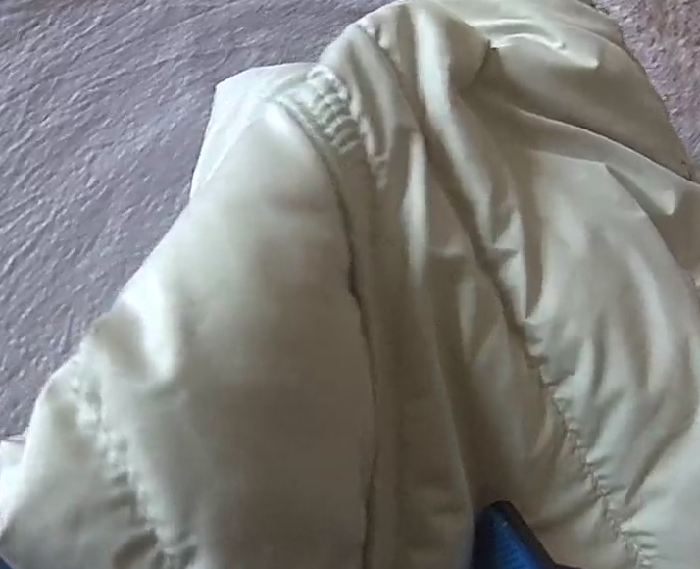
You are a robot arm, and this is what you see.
Can you tell how far the spot at (316, 525) is from the camera (centimetres)?
~9.0 cm.

Estimate the camera's range to the spot at (699, 83). Give it in centimetres.
~31.0 cm.

From where the camera stands, is the spot at (360, 448) or the spot at (38, 387) closer?
The spot at (360, 448).

camera to the spot at (94, 1) distance pls
Give it in centimetres.
~19.9 cm.

What distance is the spot at (442, 332) from the camera at (centimetres)?
~12.0 cm.

